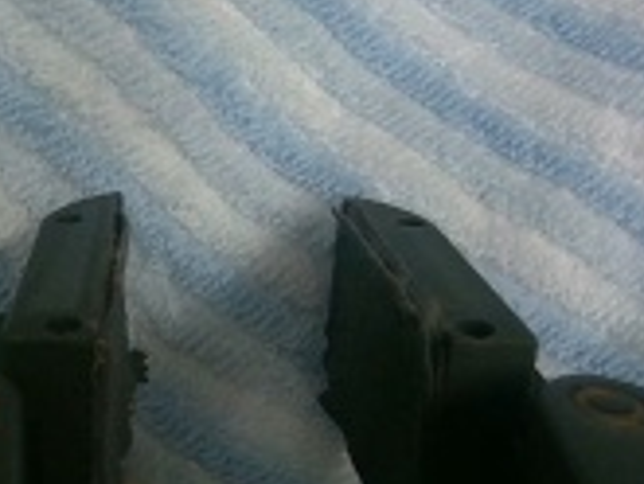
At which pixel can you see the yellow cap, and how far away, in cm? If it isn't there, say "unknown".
unknown
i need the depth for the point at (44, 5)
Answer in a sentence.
The camera sees the point at (44, 5) at a depth of 10.5 centimeters.
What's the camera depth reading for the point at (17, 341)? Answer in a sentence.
From the look of it, the point at (17, 341) is 7.0 centimeters from the camera.
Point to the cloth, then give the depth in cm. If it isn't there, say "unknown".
(497, 25), 13.3 centimeters
